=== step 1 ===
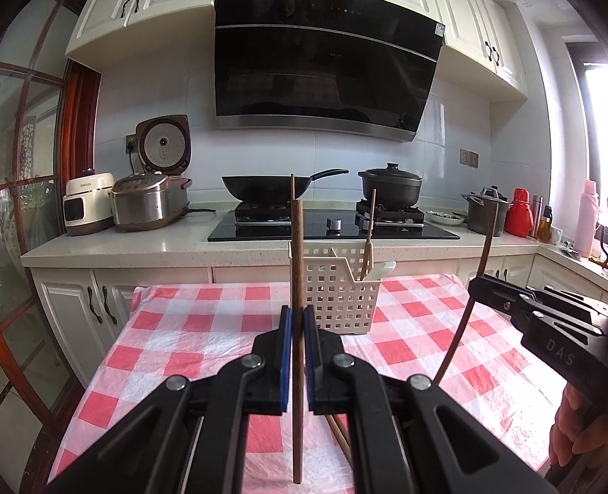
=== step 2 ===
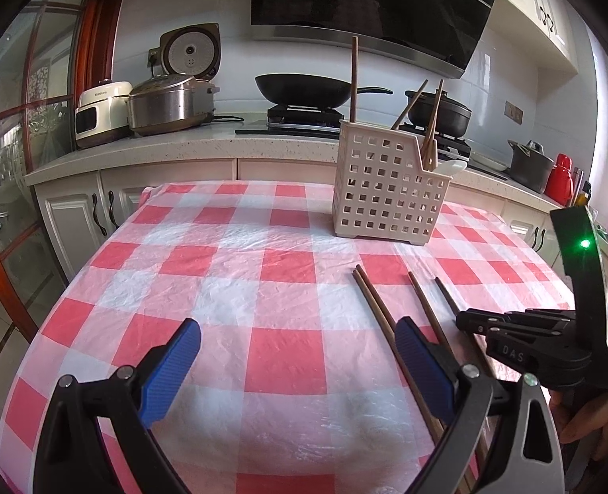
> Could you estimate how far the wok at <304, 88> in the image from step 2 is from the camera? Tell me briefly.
Estimated at 547 millimetres.
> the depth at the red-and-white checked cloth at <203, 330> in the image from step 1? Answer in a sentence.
The depth is 396 millimetres.
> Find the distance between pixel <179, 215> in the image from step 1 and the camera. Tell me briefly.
About 828 millimetres from the camera.
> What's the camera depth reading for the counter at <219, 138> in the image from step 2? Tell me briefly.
About 433 millimetres.
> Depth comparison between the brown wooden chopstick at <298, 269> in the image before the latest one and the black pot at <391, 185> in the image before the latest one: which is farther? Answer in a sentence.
The black pot is more distant.
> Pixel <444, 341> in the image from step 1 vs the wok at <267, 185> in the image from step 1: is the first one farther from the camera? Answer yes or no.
No.
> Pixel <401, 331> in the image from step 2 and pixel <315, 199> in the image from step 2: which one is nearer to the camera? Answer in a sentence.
Pixel <401, 331> in the image from step 2 is closer.
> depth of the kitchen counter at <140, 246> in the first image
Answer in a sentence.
The kitchen counter at <140, 246> in the first image sits about 553 millimetres away.
